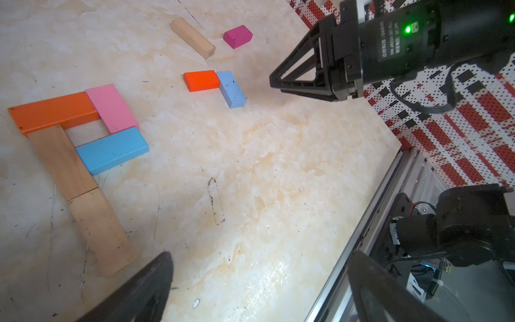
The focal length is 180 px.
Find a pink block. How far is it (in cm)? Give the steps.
Pixel: (111, 109)
Edge pixels: (98, 87), (125, 129)
Size in pixels = √((125 - 98)² + (129 - 87)²) = 50 px
True size ≈ 6.0 cm
Depth = focal length × true size / size in pixels = 180 × 6.0 / 50 = 21.6 cm
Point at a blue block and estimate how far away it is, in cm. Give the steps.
Pixel: (111, 152)
Edge pixels: (107, 137), (119, 164)
Size in pixels = √((119 - 107)² + (164 - 137)²) = 30 px
True size ≈ 3.1 cm
Depth = focal length × true size / size in pixels = 180 × 3.1 / 30 = 18.6 cm
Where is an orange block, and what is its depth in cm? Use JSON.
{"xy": [53, 111], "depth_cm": 18.6}
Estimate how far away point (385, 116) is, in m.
0.539
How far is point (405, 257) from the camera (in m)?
0.299
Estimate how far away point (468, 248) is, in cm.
22.6
